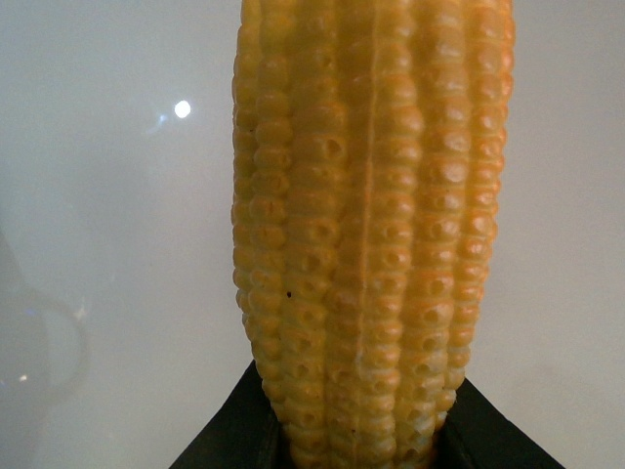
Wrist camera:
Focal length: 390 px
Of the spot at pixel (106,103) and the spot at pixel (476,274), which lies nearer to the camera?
The spot at pixel (476,274)
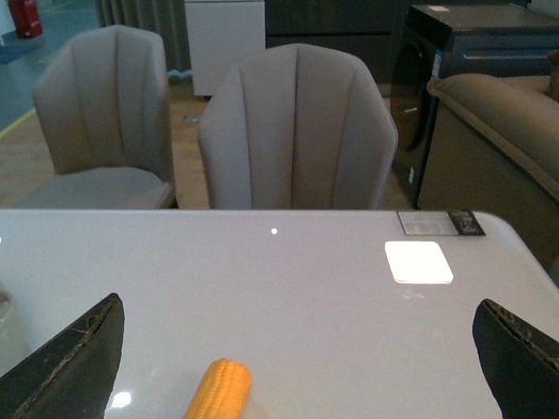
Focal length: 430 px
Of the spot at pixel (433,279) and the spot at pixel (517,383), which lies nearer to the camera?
The spot at pixel (517,383)
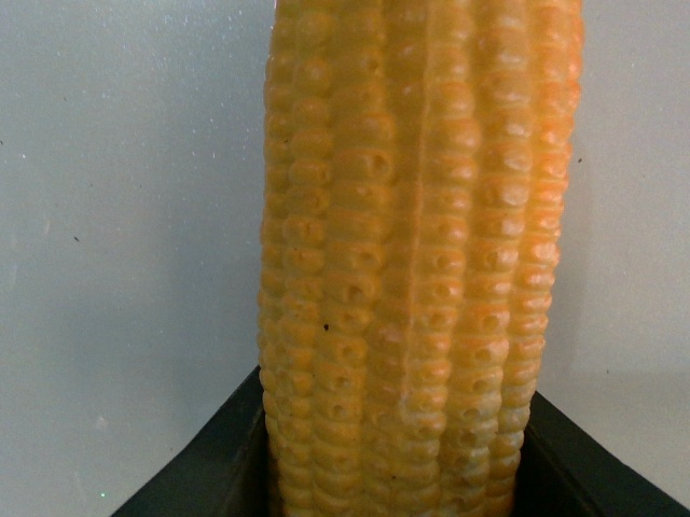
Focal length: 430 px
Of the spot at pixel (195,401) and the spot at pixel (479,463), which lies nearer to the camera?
The spot at pixel (479,463)
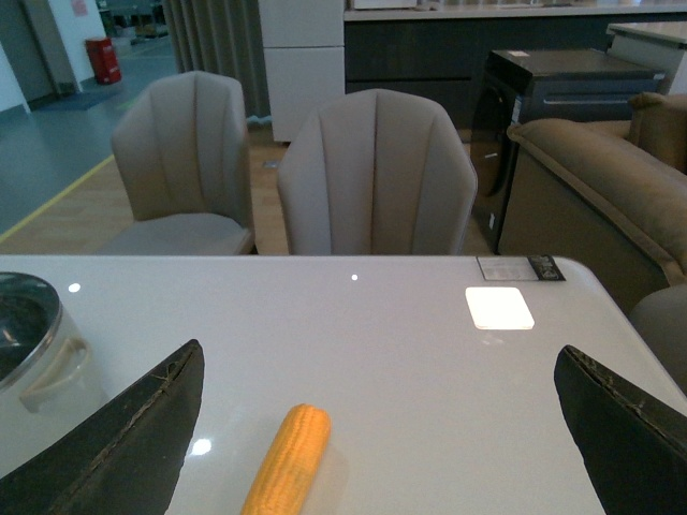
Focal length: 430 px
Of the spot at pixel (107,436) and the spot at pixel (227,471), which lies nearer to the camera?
The spot at pixel (107,436)
